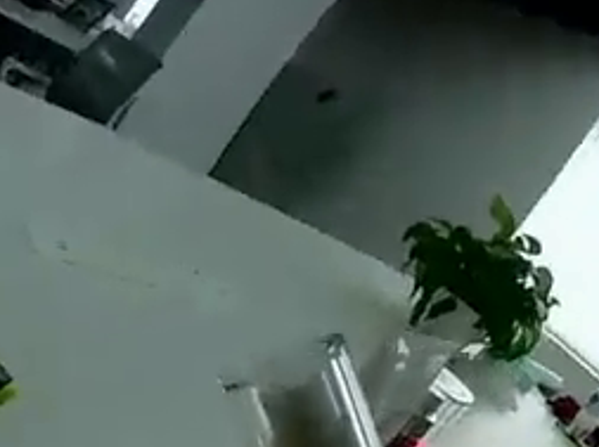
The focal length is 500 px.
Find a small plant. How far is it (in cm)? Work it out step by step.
Location: (458, 270)
Edges: (456, 225), (500, 357)
Size in the image = √((500 − 456)² + (357 − 225)²) = 139 px
Actual size ≈ 31.4 cm
Distance from the camera = focal length × actual size / size in the image = 500 × 31.4 / 139 = 112.9 cm
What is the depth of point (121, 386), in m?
0.333
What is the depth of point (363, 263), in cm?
151.2
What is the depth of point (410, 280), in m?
1.870
